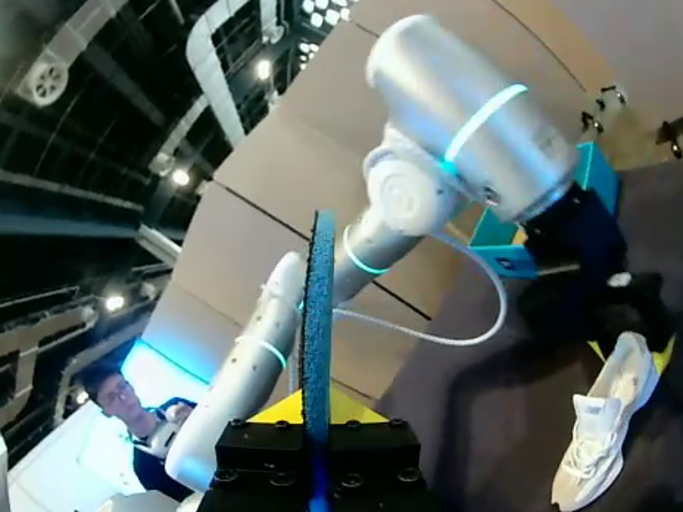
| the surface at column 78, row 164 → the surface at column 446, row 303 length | 5.96 meters. |
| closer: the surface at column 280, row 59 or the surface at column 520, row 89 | The surface at column 520, row 89. |
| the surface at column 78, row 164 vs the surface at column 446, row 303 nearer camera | The surface at column 446, row 303. |
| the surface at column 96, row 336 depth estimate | 5.15 meters. |
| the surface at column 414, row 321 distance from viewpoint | 1.87 meters. |
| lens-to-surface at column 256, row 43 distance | 5.26 meters. |
